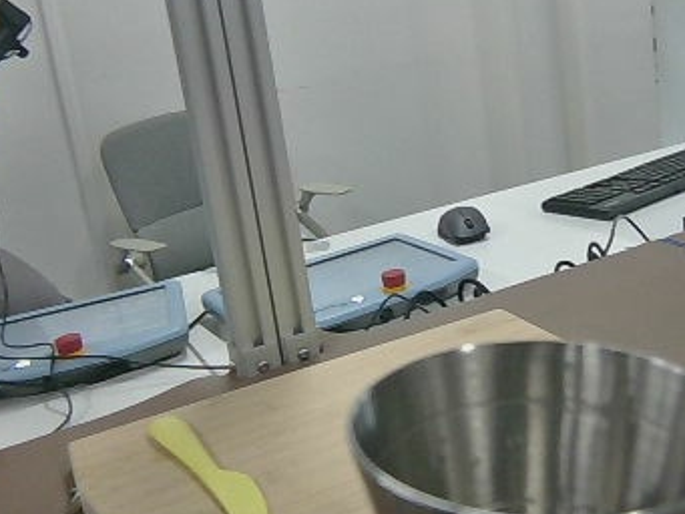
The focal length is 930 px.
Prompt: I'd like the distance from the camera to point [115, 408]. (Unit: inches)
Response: 39.2 in

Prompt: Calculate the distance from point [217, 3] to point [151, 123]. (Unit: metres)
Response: 1.795 m

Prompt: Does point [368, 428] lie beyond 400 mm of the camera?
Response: no

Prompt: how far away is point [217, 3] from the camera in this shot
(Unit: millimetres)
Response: 652 mm

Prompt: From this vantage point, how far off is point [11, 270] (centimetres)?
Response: 147.7 cm

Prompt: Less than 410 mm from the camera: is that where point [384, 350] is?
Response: no

